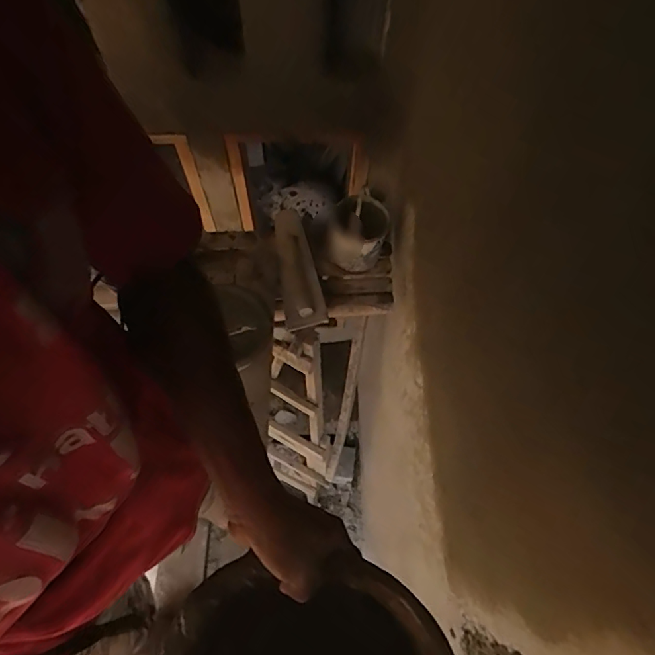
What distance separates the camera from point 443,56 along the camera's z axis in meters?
1.296

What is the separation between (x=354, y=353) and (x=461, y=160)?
3.426 feet

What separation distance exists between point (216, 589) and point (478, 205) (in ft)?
4.940

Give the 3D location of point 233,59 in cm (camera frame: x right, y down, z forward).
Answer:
(-29.5, -83.7, 152.0)

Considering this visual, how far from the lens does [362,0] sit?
4.497 ft

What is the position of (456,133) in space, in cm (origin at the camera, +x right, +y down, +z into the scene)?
(38.9, -58.7, 146.9)

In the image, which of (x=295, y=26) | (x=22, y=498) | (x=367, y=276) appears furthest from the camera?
(x=367, y=276)

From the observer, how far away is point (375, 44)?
1.469m

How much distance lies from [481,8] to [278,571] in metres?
1.194

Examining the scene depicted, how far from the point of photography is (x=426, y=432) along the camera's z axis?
1418 mm

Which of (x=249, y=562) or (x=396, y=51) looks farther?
(x=396, y=51)

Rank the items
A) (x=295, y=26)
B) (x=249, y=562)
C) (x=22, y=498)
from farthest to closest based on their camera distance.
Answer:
(x=295, y=26) > (x=249, y=562) > (x=22, y=498)

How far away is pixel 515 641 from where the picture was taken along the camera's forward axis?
800 millimetres

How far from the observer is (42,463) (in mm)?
264

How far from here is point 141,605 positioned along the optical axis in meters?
0.695

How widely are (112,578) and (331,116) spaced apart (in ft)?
5.235

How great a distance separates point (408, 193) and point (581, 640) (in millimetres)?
1469

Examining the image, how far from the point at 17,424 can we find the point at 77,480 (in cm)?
8.7

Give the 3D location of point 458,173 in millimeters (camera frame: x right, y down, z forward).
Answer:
(430, -505, 1590)

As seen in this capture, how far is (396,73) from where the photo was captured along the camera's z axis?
1475mm

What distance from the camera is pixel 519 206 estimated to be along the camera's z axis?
149.2cm

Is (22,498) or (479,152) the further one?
(479,152)

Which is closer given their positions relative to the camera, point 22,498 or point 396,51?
point 22,498
